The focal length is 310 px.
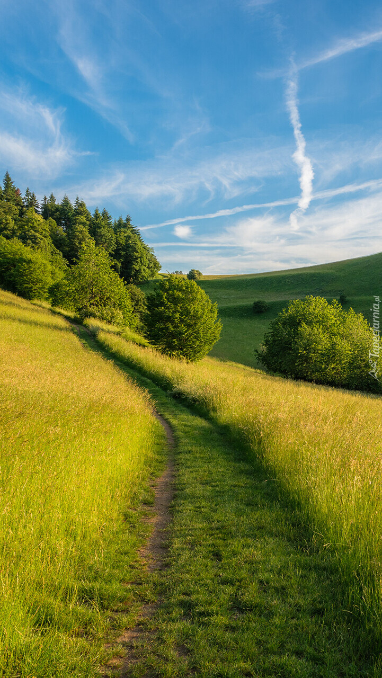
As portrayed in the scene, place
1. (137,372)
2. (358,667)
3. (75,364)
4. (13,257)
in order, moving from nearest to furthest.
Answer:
(358,667)
(75,364)
(137,372)
(13,257)

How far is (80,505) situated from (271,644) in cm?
292

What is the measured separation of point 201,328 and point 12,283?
4891 cm

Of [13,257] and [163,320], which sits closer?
[163,320]

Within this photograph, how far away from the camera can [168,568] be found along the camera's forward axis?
4.04 m

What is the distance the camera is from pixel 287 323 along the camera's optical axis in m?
38.8

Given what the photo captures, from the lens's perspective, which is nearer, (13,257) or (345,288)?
(13,257)

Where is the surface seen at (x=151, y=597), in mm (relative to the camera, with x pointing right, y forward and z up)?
(-450, 3537, -2969)

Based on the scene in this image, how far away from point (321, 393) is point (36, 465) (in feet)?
54.2

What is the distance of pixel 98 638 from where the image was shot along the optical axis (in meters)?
2.98

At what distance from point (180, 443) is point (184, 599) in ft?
18.8

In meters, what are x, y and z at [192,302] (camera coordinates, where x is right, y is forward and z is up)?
(0.14, 26.88, 3.21)

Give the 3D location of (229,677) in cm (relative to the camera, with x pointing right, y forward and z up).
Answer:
(32, 257, -282)

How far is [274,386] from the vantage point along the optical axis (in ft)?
54.7

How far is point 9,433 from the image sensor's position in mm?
5023

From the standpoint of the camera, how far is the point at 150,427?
9352 millimetres

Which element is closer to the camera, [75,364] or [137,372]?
[75,364]

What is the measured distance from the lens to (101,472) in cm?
563

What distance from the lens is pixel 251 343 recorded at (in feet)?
171

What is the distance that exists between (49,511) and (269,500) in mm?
3745

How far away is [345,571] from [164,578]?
7.16 ft

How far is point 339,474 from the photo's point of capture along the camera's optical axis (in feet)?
17.7

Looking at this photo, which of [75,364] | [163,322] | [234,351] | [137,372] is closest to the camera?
[75,364]
